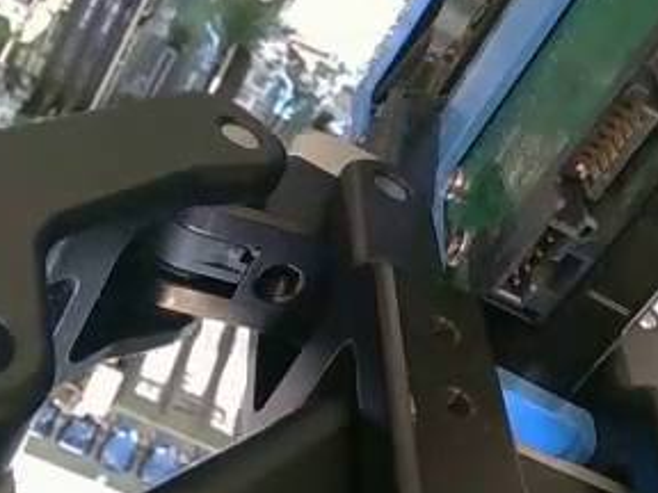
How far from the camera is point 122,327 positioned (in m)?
0.105

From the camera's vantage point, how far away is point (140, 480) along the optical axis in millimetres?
440

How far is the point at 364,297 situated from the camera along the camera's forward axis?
94 millimetres

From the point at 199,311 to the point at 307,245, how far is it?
0.58 inches

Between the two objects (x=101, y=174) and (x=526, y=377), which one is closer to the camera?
(x=101, y=174)

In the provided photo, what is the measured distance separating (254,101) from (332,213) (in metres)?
0.376

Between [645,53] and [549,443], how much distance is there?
0.155 ft

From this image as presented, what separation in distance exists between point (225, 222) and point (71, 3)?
1.290 feet

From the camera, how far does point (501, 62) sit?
0.130 m

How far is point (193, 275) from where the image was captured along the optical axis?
10.7 cm

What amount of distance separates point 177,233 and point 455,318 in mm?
33

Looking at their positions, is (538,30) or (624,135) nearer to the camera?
(624,135)

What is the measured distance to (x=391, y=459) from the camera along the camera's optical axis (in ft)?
0.249

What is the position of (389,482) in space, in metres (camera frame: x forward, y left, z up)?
(0.075, -0.005, -0.019)

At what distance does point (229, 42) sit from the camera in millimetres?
465

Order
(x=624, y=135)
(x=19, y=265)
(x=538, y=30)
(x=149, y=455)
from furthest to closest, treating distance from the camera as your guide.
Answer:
(x=149, y=455) > (x=538, y=30) > (x=624, y=135) > (x=19, y=265)

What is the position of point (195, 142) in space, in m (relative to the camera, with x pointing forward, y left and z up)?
(0.104, 0.015, 0.012)

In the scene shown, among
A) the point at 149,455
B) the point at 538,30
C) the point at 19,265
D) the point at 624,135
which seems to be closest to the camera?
the point at 19,265

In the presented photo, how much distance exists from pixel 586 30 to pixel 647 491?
57 millimetres

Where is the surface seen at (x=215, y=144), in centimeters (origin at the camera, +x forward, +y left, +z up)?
(10.5, 1.3, 1.2)

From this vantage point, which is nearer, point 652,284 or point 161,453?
point 652,284

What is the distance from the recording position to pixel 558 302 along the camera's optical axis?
0.110 meters

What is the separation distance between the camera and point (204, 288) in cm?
10.8
